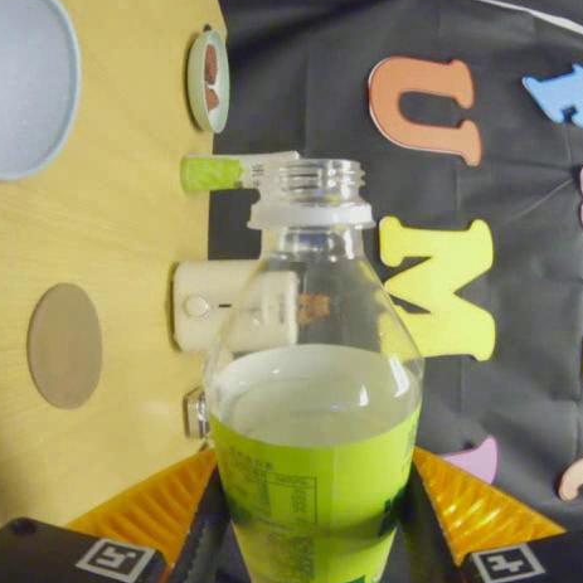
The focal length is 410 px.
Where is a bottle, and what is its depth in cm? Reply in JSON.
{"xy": [312, 367], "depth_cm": 9.5}
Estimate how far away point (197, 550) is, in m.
0.08
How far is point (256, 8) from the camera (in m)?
0.78
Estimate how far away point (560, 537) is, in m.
0.07
